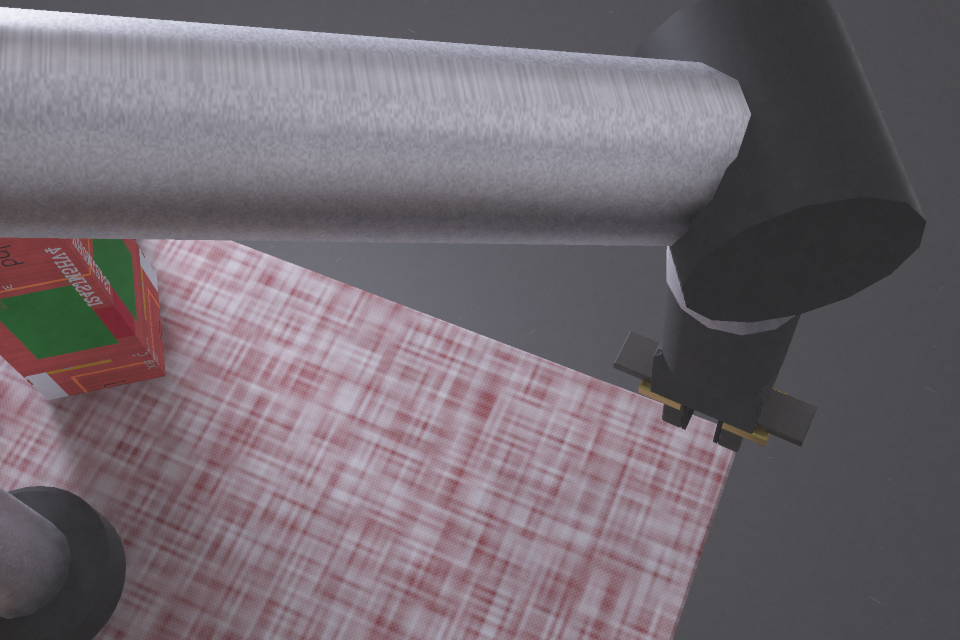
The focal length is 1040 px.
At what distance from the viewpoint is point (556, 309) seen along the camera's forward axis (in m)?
1.45

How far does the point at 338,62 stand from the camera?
0.25m

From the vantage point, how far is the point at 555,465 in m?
0.61

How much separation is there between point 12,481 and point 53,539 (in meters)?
0.09

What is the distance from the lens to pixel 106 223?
0.24m

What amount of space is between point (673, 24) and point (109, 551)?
0.42 meters

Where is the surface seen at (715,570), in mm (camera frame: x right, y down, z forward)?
(290, 309, 1288)

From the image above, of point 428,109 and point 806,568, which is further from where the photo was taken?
point 806,568

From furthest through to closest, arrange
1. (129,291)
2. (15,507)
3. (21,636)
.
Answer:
(129,291) → (21,636) → (15,507)

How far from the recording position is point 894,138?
1.57 meters

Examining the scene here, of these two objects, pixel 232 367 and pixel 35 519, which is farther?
pixel 232 367

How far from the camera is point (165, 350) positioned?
65.0cm

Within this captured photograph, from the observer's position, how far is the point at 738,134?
284mm

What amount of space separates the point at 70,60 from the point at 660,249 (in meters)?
1.31

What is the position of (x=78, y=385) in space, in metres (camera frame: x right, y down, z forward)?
(-0.241, 0.039, 0.627)

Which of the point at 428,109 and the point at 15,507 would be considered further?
the point at 15,507

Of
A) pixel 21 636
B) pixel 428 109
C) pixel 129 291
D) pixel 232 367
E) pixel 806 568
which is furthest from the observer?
pixel 806 568

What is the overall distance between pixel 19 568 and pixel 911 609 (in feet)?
3.56

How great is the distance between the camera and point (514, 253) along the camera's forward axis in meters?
1.49

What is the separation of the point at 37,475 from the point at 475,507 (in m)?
0.26

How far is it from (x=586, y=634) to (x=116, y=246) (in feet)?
1.11

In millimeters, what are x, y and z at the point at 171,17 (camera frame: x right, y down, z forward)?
(-504, -494, 1704)

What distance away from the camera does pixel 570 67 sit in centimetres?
27.5
